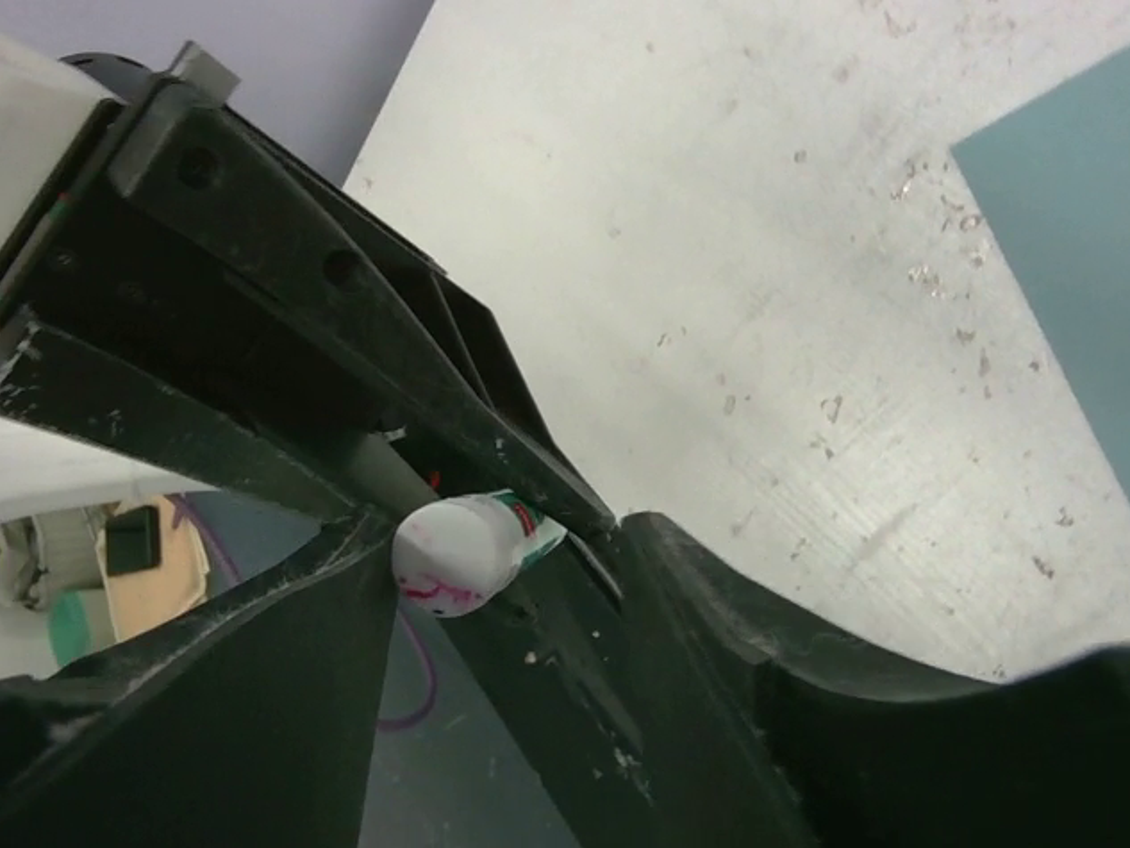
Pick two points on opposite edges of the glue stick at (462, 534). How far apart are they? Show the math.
Actual size ≈ 2.0 cm
Opposite edges: (438, 502), (502, 586)
Apparent size = sqrt((502 - 438)^2 + (586 - 502)^2) = 106 px
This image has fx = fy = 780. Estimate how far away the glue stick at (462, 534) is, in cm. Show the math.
Distance from the camera = focal length * actual size / apparent size = 780 * 2.0 / 106 = 14.7 cm
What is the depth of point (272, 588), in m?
0.098
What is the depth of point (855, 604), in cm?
40.6
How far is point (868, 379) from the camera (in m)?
0.406
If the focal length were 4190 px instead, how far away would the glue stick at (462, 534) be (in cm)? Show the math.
Distance from the camera = focal length * actual size / apparent size = 4190 * 2.0 / 106 = 79.1 cm
